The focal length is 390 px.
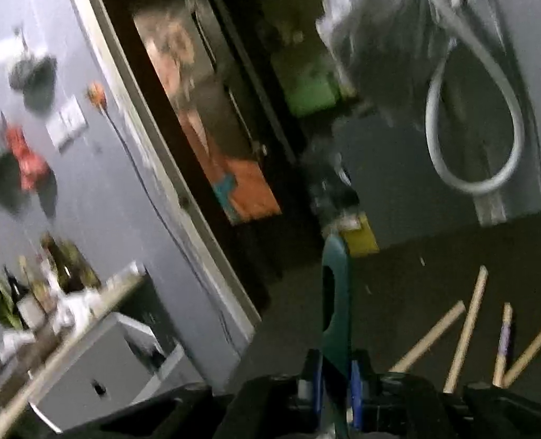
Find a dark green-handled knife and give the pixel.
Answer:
(334, 305)

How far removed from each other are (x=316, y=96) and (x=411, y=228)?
100.4 centimetres

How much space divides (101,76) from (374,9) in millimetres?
734

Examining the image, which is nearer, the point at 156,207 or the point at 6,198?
the point at 156,207

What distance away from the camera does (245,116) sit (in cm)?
168.0

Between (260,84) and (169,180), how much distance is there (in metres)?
0.965

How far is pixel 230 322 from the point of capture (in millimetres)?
1117

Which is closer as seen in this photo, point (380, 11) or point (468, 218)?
point (380, 11)

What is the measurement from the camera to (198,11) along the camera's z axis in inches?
60.81

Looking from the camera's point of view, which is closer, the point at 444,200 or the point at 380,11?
the point at 380,11

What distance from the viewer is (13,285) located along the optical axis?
1.179 metres

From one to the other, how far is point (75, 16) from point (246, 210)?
1.251 m

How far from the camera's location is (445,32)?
0.509 meters

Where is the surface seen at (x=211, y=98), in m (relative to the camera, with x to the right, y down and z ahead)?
(-0.281, -0.554, 1.719)

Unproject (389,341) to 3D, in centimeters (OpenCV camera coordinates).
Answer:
(12.4, 12.8, 38.3)

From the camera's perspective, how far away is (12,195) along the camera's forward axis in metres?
1.241

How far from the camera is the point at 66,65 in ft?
3.086

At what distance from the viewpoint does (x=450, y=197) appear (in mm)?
1084
